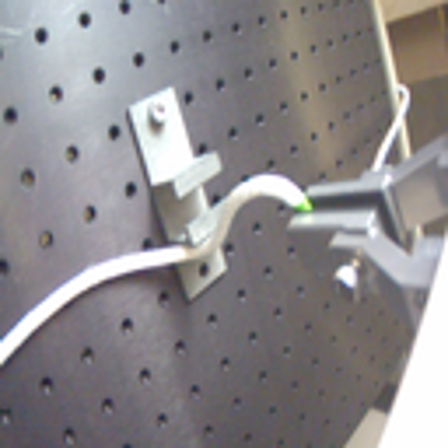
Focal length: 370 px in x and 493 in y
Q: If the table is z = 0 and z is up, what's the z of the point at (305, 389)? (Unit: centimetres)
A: 0.0
